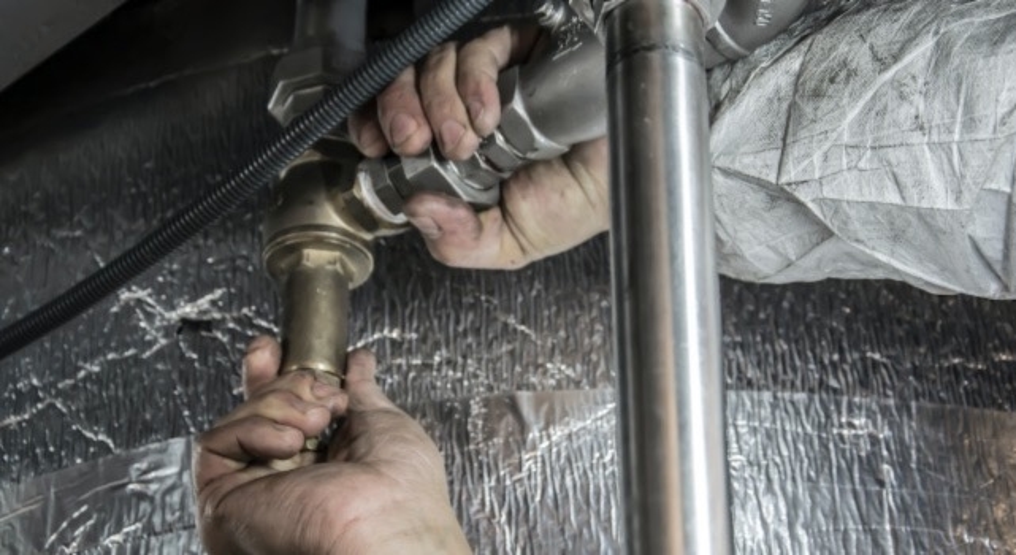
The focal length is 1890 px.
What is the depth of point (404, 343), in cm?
122.8
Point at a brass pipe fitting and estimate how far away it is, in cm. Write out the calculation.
Location: (319, 254)
Endpoints: (313, 371), (325, 140)
Size in the image = sqrt((325 - 313)^2 + (371 - 140)^2) = 231 px
True size: about 14.2 cm
Distance from the camera = focal length * true size / size in the image = 1890 * 14.2 / 231 = 116.2 cm
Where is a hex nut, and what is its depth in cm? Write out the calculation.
Location: (444, 179)
Endpoints: (403, 162), (496, 200)
Size in the image = sqrt((496 - 403)^2 + (200 - 162)^2) = 100 px
True size: about 6.1 cm
Distance from the camera = focal length * true size / size in the image = 1890 * 6.1 / 100 = 115.3 cm
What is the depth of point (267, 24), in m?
1.33
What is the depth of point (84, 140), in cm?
133.6
